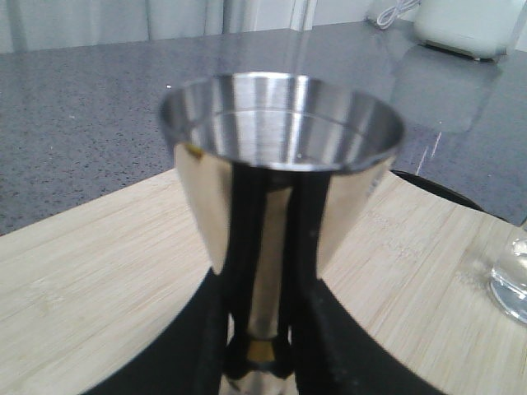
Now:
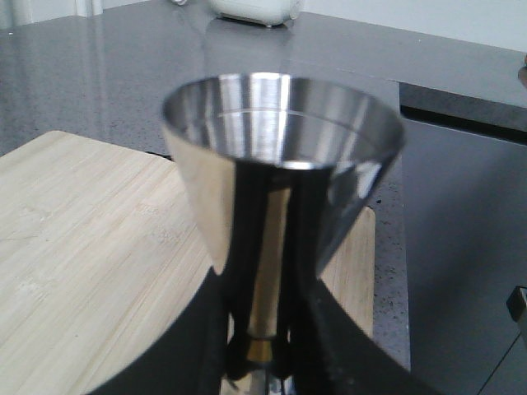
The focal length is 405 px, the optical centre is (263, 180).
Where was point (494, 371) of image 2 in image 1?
out of view
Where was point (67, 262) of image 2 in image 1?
hidden
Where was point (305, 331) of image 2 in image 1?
on the gripper
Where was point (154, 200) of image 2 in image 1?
[381, 210]
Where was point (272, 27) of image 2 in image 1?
[481, 60]
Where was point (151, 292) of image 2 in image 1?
[391, 304]
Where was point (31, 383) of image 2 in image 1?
hidden
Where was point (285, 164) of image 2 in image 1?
moved
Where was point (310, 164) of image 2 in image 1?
moved
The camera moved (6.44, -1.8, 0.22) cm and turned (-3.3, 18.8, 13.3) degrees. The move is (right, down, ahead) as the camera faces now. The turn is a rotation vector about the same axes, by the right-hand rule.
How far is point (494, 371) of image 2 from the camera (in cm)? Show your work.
Same point in image 1: out of view, so can't triangulate
Estimated depth: about 86.6 cm
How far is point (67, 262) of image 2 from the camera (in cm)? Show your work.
Same point in image 1: hidden, so can't triangulate
Estimated depth: about 22.4 cm
